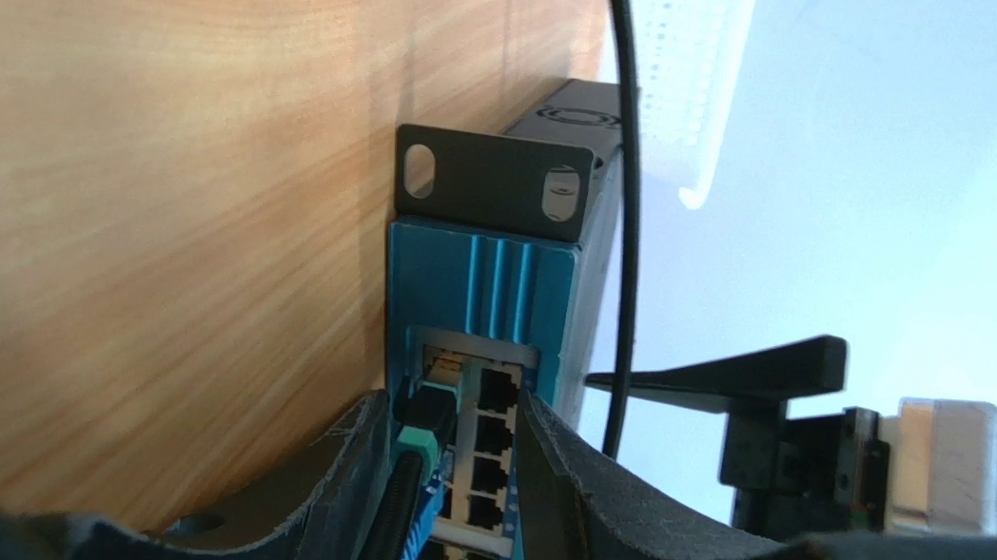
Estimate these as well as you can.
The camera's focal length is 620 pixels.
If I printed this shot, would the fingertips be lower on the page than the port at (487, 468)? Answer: no
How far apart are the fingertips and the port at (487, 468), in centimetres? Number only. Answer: 1.9
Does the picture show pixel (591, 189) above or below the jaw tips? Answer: above
